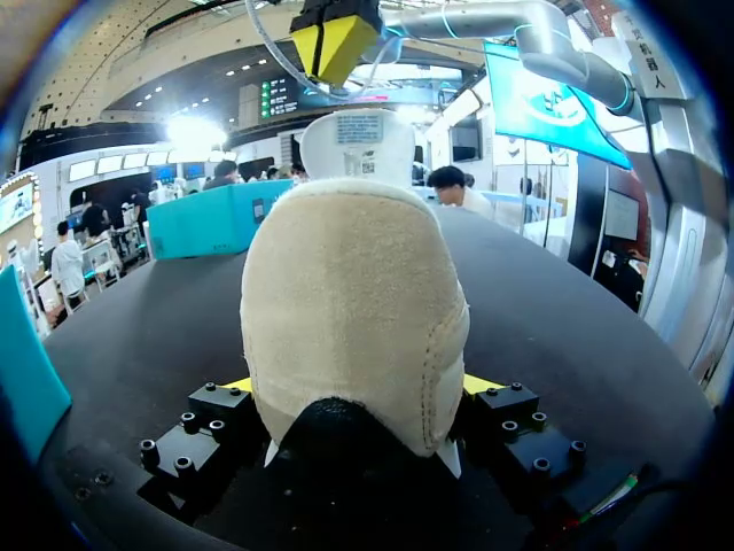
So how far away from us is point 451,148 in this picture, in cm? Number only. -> 468.6
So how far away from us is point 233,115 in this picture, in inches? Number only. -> 183.2
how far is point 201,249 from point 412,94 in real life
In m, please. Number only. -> 5.994
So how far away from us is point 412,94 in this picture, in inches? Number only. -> 171.8
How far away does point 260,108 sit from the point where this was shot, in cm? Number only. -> 468.8
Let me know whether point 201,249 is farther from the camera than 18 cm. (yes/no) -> yes
